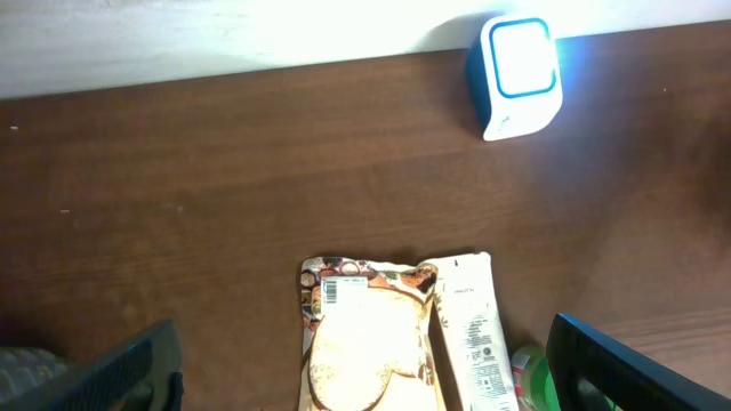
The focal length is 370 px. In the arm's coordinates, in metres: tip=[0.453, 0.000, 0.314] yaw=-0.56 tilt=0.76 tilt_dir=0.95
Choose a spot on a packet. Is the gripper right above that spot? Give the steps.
Packet: pixel (369, 371)
Where the gripper would land: (349, 325)
Gap right in the image ~ 0.022 m
Gap up in the image ~ -0.044 m
Image right, in the arm's axes = (cos(yaw), sin(yaw)) = (cos(-0.56), sin(-0.56)) = (0.847, -0.531)
Image up, in the arm's axes = (-sin(yaw), cos(yaw)) = (0.531, 0.847)
Move = gap right * image right + gap up * image up = 0.022 * (0.847, -0.531) + (-0.044) * (0.531, 0.847) = (-0.005, -0.049) m
Target = tip + move = (0.453, 0.000) + (-0.005, -0.049) = (0.448, -0.049) m
Length of the move = sqrt((-0.005)**2 + (-0.049)**2) = 0.049 m
Lined up (within 0.02 m)? 0.049 >= 0.02, so no
